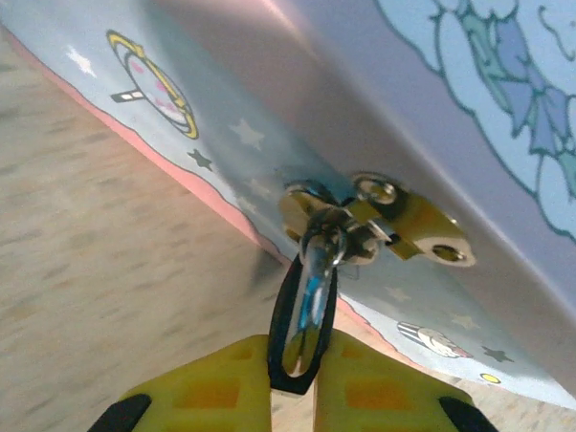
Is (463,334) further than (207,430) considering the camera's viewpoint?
Yes

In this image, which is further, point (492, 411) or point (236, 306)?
point (492, 411)

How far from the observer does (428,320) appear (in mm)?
87

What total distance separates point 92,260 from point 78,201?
0.049ft

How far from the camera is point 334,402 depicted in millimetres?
60

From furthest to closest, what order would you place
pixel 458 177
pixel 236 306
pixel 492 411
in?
pixel 492 411, pixel 236 306, pixel 458 177

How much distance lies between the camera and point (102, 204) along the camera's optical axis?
9.3 cm

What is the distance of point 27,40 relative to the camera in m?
0.080

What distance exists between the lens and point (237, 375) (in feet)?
0.229

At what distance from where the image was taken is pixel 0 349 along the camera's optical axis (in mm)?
80

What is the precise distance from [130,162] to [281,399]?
0.258 ft

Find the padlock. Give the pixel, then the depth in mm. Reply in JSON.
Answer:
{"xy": [304, 316], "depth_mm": 71}

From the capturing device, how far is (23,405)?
80mm

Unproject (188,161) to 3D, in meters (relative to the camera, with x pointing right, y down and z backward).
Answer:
(-0.023, -0.013, -0.086)

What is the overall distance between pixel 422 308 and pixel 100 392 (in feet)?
0.254

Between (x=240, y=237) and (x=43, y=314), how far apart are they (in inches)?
2.03

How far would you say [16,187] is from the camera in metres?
0.085

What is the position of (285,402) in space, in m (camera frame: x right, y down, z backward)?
(-0.001, 0.055, -0.107)
